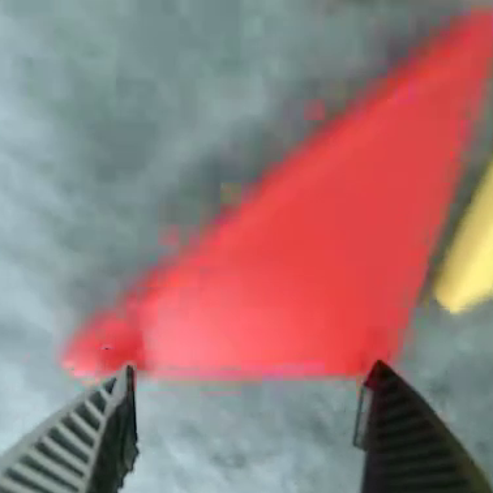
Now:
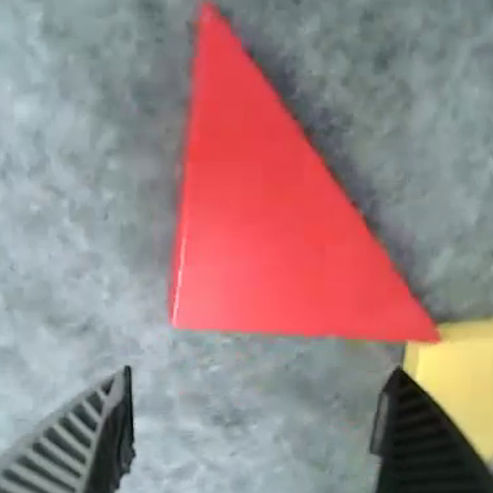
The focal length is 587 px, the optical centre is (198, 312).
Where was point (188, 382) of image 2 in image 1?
[184, 421]
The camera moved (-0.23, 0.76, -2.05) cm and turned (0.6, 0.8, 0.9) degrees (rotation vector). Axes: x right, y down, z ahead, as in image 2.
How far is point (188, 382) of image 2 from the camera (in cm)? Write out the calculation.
Match in image 1: (184, 421)
Lens distortion: small
Without the rotation = (184, 421) rotated by (-0.6, -0.8, -0.9) degrees = (178, 428)
Disparity in y = 428 - 382 = 46 px
Pixels from centre = 428 - 312 = 116 px
Depth = (focal length * move down - pixels from centre * move ahead) / disparity = (587 * 0.76 - 116 * (-2.05)) / 46 = (446.12 - (-237.8)) / 46 = 683.92 / 46 = 14.9 cm
